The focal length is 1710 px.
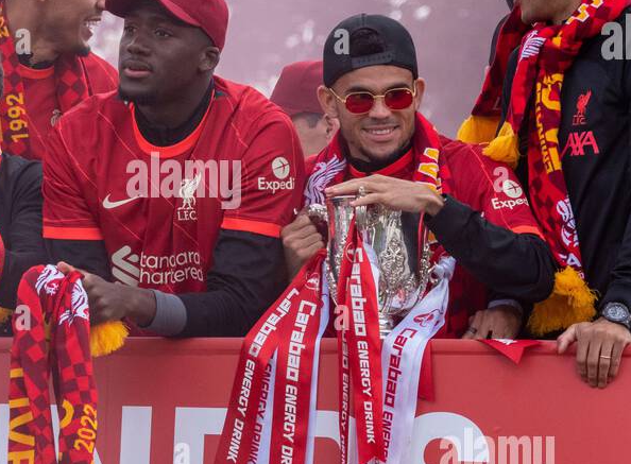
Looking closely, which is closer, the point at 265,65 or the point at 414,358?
the point at 414,358

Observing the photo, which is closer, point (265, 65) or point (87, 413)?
point (87, 413)

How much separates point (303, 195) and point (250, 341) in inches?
24.2

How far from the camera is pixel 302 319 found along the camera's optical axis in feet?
15.3

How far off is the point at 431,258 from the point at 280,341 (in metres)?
0.52

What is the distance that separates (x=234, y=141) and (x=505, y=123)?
808 millimetres

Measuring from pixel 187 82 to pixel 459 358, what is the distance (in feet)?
3.96

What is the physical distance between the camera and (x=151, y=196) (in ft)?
16.3

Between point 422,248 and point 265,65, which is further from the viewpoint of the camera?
point 265,65

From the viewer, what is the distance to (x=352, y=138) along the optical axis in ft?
16.3

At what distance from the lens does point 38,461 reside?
4.49m

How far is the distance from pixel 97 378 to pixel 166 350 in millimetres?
207

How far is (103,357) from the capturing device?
4688 millimetres

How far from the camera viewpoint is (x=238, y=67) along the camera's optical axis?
1575cm

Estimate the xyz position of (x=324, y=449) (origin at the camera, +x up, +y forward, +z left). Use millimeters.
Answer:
(-586, 4606, -24)

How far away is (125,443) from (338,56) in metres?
1.27

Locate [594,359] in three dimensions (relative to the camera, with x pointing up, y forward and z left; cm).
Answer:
(-33, 446, -71)

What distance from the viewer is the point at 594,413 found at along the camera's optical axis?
4.49m

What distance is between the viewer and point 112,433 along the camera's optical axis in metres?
4.67

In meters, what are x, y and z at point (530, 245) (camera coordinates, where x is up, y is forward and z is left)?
(-0.04, 4.69, -0.58)

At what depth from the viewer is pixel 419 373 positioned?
14.9ft
